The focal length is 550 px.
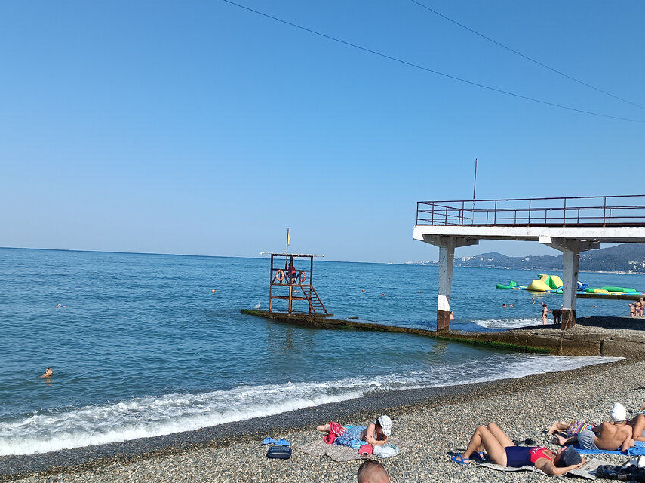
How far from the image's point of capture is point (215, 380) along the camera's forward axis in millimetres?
18424

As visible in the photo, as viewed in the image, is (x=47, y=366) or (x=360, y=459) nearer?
(x=360, y=459)

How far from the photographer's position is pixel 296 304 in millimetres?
50433

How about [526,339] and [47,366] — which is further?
[526,339]

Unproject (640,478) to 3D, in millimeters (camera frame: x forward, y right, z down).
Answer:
(7375, 4524, 3370)

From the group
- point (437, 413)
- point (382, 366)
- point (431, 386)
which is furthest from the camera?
point (382, 366)

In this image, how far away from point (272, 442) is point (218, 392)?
6475 millimetres

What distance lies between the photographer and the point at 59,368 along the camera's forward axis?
63.5 ft

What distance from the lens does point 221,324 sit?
1320 inches

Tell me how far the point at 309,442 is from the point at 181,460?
2.38m

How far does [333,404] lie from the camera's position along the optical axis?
49.5 feet

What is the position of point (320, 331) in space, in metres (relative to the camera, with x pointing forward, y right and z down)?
(30.87, -0.06, 5.18)

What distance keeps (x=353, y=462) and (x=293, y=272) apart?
2451cm

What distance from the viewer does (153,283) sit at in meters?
74.4

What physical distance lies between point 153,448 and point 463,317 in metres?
34.5

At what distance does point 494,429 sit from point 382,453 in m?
2.03

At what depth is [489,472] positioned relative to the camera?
8285 mm

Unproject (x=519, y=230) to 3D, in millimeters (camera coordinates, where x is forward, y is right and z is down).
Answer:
(26054, 9516, -477)

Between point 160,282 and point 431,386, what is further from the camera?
point 160,282

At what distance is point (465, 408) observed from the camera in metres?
13.4

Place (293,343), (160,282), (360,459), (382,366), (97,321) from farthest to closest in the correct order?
(160,282) → (97,321) → (293,343) → (382,366) → (360,459)

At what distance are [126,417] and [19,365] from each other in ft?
28.0

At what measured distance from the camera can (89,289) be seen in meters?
58.7
